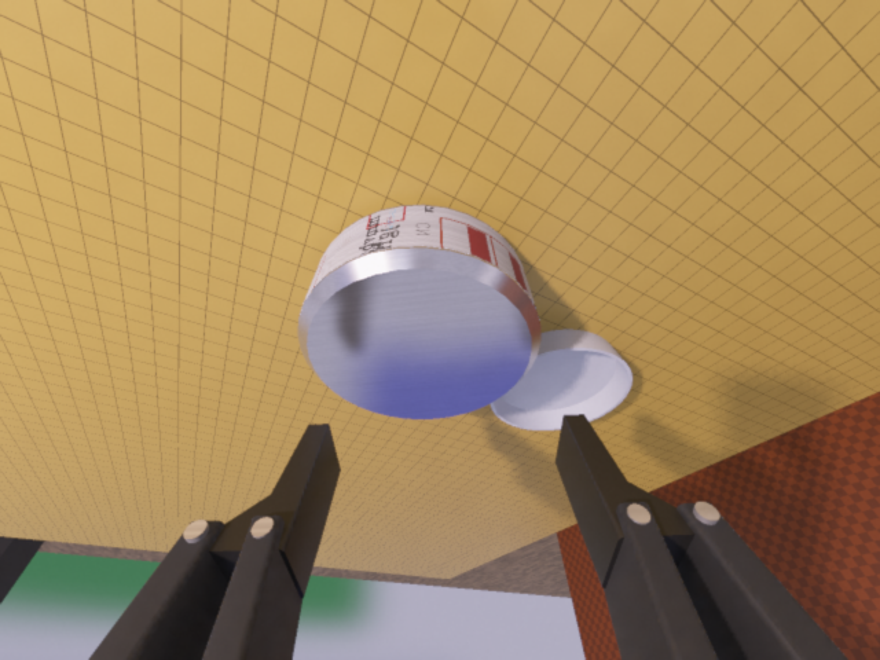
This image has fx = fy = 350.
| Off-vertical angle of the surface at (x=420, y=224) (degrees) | 0 |
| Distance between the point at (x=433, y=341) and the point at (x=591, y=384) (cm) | 11 |
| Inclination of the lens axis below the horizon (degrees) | 46 |
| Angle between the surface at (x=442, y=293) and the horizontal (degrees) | 0 |
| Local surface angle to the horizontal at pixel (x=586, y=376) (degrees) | 0 |
